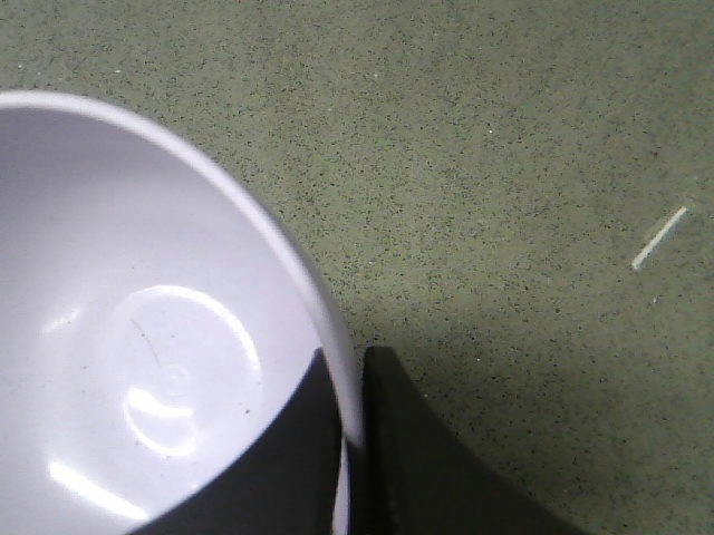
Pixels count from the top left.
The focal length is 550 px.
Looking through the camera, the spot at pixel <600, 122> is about 49.2 centimeters away.
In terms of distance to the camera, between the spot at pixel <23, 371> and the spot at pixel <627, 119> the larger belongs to the spot at pixel <627, 119>.
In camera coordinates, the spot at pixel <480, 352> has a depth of 40.3 centimeters.
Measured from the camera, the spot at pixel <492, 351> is 40.3 centimeters away.
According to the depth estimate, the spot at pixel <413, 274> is 43.1 centimeters from the camera.
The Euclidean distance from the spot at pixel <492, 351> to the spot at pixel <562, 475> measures 9.1 centimeters.
